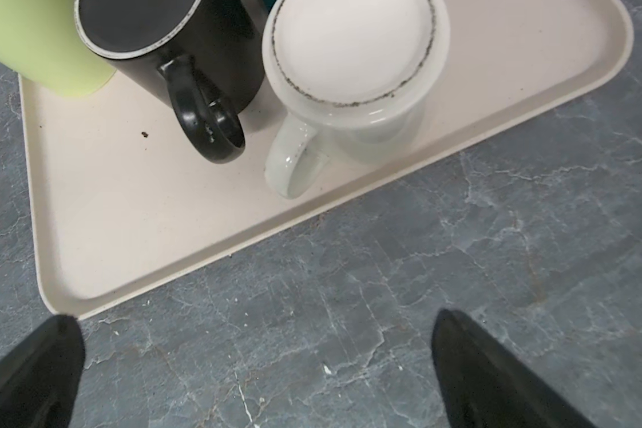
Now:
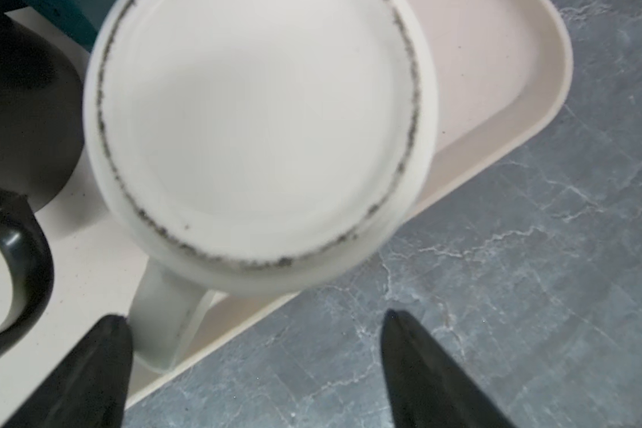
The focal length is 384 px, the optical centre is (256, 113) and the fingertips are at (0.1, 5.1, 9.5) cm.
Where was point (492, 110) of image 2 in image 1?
[564, 76]
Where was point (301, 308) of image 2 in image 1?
[399, 200]
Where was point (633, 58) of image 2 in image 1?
out of view
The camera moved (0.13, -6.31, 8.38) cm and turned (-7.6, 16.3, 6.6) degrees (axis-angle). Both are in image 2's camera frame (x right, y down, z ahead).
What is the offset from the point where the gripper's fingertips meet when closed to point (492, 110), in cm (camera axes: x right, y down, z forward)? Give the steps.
In image 1: (564, 76)
Lens distortion: small
Without the rotation = (564, 76) rotated by (7.6, -16.3, -6.6) degrees = (412, 8)
Shift in y = 8 - 110 = -102 px
Pixels from centre = 8 - 113 = -105 px
Depth = (focal length * move down - pixels from centre * move ahead) / shift = (384 * (-6.31) - (-105) * 8.38) / (-102) = (-2423.04 - (-879.9)) / (-102) = -1543.14 / (-102) = 15.1 cm
Right of the camera = (x - centre x) * depth / focal length = (492 - 256) * 15.1 / 384 = 9.3 cm
Down from the camera = (y - centre y) * depth / focal length = (110 - 113) * 15.1 / 384 = -0.1 cm
From the fingertips = (right, down, depth) - fingertips = (9.3, -0.1, 15.1) - (0.1, 5.1, 9.5) = (9.2, -5.2, 5.6) cm
Would closing now pinch that exact spot? no
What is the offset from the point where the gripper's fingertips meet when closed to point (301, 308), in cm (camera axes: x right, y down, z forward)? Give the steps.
In image 1: (399, 200)
Lens distortion: small
Without the rotation = (399, 200) rotated by (7.6, -16.3, -6.6) degrees = (288, 134)
Shift in y = 134 - 308 = -174 px
Pixels from centre = 134 - 113 = 21 px
Depth = (focal length * move down - pixels from centre * move ahead) / shift = (384 * (-6.31) - 21 * 8.38) / (-174) = (-2423.04 - 175.98) / (-174) = -2599.02 / (-174) = 14.9 cm
Right of the camera: about 1.8 cm
Down from the camera: about 7.1 cm
From the fingertips = (right, down, depth) - fingertips = (1.8, 7.1, 14.9) - (0.1, 5.1, 9.5) = (1.7, 2.0, 5.4) cm
Would closing now pinch that exact spot? no
